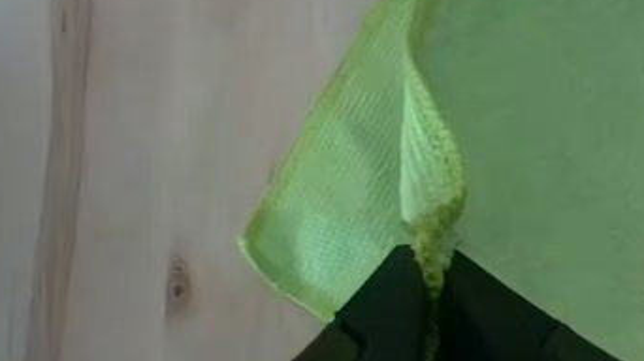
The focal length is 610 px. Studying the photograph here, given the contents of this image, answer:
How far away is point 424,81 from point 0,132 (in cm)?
14.1

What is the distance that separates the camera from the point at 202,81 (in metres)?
0.201

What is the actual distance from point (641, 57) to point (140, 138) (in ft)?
0.512

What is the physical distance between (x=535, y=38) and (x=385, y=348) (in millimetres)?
137

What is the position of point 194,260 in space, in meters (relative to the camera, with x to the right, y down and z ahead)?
(-0.038, 0.024, 0.190)

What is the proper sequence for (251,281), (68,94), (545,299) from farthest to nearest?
(68,94) → (251,281) → (545,299)

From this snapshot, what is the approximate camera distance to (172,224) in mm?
193

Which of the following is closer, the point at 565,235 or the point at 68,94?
the point at 565,235

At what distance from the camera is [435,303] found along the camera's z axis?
0.089m

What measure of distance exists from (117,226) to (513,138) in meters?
0.124

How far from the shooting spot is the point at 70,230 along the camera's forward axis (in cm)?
19.9

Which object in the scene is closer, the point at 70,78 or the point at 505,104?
the point at 505,104

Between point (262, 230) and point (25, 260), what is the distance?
77 mm

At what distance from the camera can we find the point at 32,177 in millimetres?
205

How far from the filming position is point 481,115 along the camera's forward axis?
0.175 metres

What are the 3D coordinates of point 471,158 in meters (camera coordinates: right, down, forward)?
(0.043, -0.006, 0.173)

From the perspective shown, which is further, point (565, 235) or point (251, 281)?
point (251, 281)

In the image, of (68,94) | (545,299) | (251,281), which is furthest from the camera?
(68,94)

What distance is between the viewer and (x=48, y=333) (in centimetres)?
19.3

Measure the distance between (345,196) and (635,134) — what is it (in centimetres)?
8.6

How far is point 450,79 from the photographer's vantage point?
0.178 meters

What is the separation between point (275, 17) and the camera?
20.1 cm

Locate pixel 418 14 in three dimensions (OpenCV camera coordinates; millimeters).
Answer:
(30, -51, 184)
